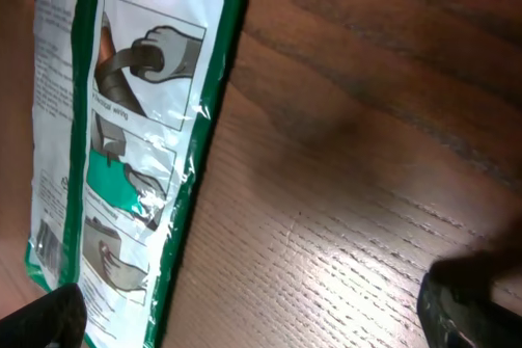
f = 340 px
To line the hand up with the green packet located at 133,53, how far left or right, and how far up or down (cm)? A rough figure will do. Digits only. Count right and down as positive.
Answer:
(-4, -6)
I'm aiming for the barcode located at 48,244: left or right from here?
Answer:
left
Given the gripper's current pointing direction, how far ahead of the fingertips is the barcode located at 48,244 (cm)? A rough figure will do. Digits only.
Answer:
11
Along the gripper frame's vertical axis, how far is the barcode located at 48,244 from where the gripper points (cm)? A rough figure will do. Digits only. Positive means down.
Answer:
6
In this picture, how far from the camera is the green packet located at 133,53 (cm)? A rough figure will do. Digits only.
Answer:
13
